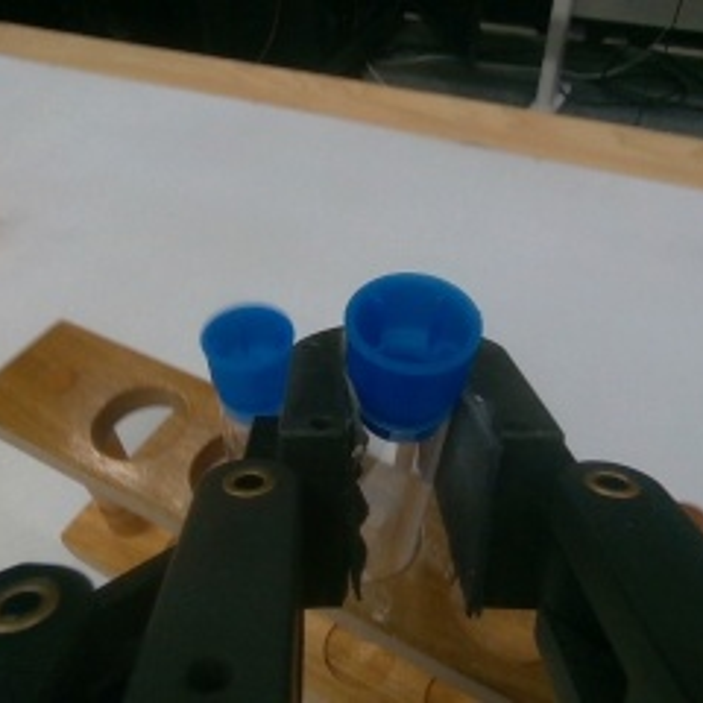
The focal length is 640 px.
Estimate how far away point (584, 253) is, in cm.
31.4
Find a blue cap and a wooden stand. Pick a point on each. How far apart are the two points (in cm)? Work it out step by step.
Blue cap: pixel (411, 314), depth ≈ 6.9 cm
Wooden stand: pixel (414, 651), depth ≈ 9.2 cm
Difference in the image plane ≈ 4.8 cm
Depth difference = 9.2 - 6.9 = 2.3 cm
Distance = √(difference in the image plane² + depth difference²) = √(4.8² + 2.3²) = 5.3 cm
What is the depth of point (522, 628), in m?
0.091
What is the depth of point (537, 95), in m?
1.631
